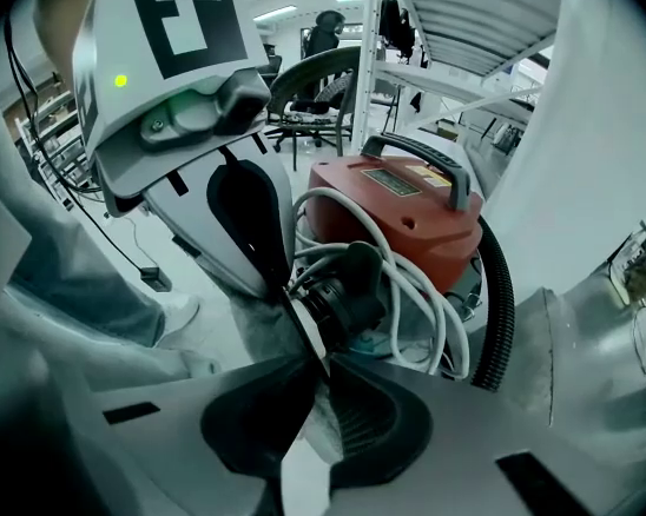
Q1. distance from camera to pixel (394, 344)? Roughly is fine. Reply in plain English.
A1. It's roughly 14 cm from the lens.

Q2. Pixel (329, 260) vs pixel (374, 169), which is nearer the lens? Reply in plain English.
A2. Pixel (329, 260) sits closer.

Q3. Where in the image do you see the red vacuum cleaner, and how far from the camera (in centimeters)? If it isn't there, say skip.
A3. (401, 216), 13 cm

